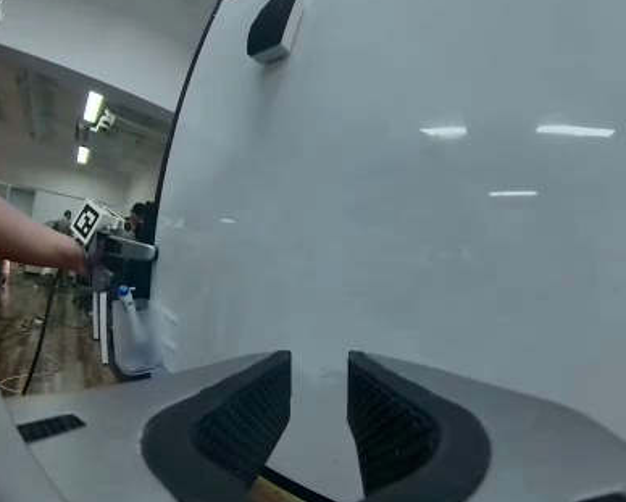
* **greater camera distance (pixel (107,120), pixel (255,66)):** pixel (107,120)
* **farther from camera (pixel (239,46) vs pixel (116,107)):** pixel (116,107)
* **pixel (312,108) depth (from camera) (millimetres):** 204
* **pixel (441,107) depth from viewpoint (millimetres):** 137
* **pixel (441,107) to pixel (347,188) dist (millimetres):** 88
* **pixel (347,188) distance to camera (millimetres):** 177
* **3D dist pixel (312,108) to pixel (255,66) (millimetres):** 148
